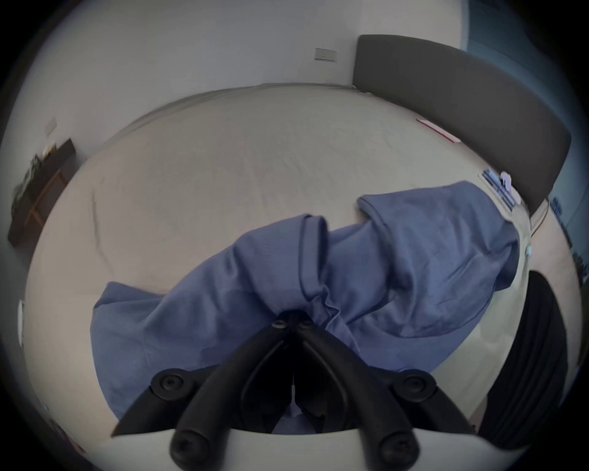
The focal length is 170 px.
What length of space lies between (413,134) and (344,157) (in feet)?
1.176

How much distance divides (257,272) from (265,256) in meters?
0.013

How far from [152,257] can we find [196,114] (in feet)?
1.787

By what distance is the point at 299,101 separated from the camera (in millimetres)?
479

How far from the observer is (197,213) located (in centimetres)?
16.8

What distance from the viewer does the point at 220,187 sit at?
19.3 cm

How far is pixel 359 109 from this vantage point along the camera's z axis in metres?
0.470

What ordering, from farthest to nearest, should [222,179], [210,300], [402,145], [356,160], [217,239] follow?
[402,145], [356,160], [222,179], [217,239], [210,300]

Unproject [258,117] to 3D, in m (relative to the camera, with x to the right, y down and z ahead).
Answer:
(-0.088, -0.288, 0.354)

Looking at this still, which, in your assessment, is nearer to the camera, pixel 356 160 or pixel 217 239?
pixel 217 239

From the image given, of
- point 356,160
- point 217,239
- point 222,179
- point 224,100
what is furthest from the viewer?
point 224,100

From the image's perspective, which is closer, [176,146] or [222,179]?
[222,179]

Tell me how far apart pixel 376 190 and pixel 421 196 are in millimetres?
84

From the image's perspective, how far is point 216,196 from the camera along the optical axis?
184 mm

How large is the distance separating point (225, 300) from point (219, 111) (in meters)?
0.550

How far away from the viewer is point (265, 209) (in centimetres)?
17.3

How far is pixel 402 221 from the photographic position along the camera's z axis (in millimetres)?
173

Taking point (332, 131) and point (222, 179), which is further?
point (332, 131)

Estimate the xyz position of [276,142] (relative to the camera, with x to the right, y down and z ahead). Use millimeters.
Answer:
(-31, -159, 266)

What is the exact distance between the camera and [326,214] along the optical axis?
0.171 meters

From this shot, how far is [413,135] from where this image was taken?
14.64 inches

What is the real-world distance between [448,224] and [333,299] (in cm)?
21.2

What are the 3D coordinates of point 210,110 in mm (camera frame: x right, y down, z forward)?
(-278, -414, 433)
